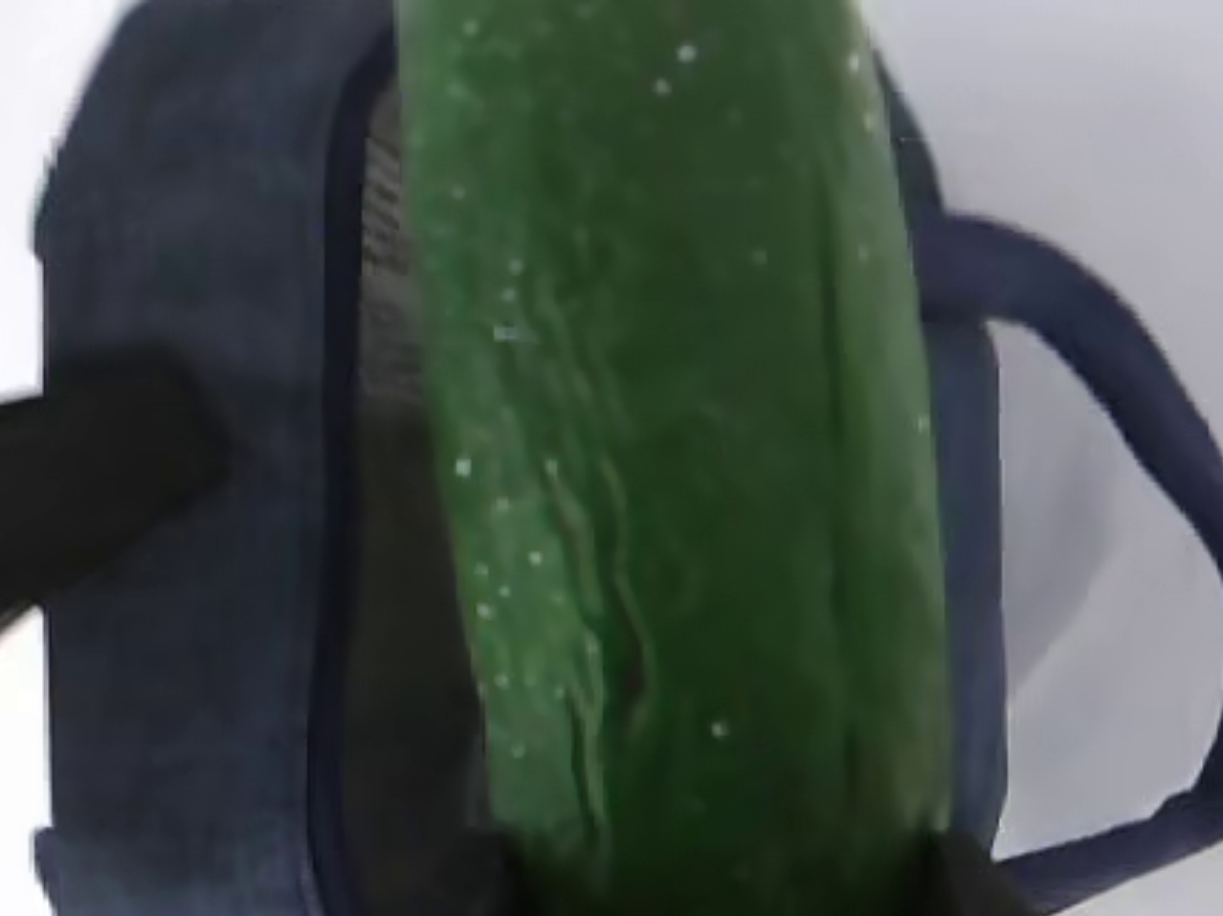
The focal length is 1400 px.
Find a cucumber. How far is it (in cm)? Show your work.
Location: (673, 300)
Edge pixels: (486, 705), (946, 656)
Size in the image = sqrt((946 - 486)^2 + (705 - 656)^2) = 463 px
True size: about 3.6 cm
Depth = focal length * true size / size in the image = 1400 * 3.6 / 463 = 10.9 cm
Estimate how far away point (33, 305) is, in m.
0.612
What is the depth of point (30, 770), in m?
0.629
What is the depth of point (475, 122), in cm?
10.2
